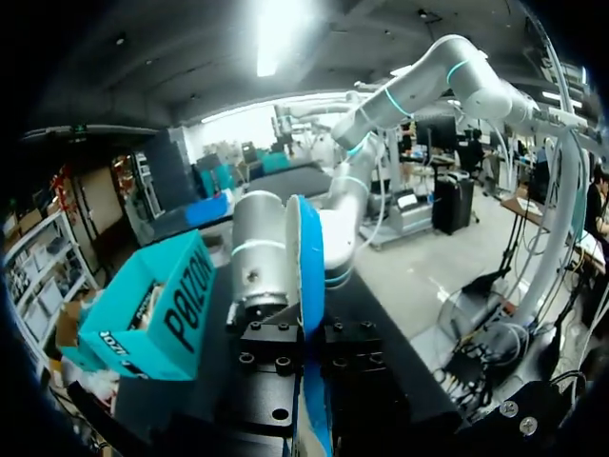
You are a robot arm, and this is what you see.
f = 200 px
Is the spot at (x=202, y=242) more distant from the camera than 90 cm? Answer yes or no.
No.
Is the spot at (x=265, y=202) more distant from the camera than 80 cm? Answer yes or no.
No.
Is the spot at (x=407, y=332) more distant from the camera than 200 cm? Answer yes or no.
No.
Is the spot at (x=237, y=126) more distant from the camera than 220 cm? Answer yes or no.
Yes.
